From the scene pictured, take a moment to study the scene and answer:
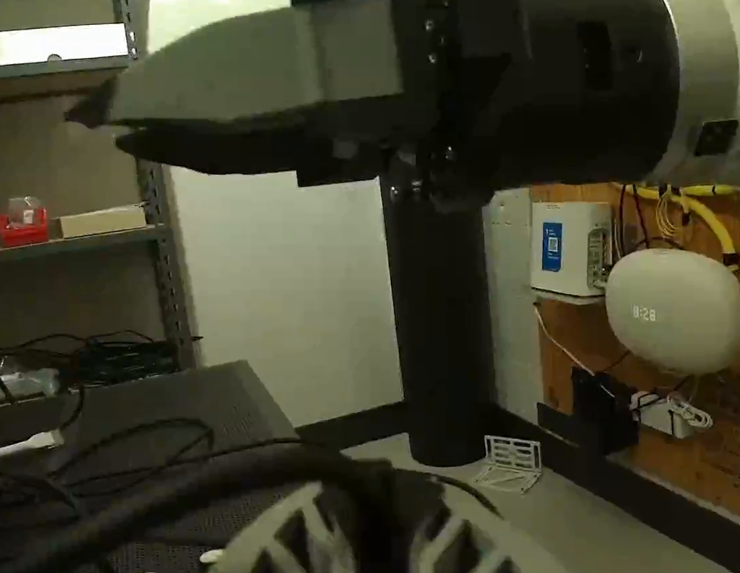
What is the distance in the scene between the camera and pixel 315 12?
15.0cm

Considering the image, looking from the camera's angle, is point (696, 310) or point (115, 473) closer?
point (115, 473)

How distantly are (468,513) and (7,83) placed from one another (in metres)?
1.628

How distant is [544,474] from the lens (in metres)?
1.724

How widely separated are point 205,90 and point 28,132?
172.4cm

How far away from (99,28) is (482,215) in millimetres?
1092

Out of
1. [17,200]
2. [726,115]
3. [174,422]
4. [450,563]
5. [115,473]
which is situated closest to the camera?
[450,563]

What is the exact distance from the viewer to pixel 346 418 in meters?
2.049

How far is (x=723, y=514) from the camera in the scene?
1167mm

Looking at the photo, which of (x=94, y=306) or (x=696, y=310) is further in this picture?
(x=94, y=306)

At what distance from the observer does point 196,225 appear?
5.934 ft

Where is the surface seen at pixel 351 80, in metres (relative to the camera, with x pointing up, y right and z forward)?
(0.047, -0.004, 0.150)

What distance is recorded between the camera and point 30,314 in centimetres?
167.3

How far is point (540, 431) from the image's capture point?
1.749m

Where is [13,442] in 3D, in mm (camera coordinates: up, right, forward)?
(-122, -284, 502)

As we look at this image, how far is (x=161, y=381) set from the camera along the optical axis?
2.075 ft

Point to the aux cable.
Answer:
[259,473]

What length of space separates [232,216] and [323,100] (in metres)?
1.744
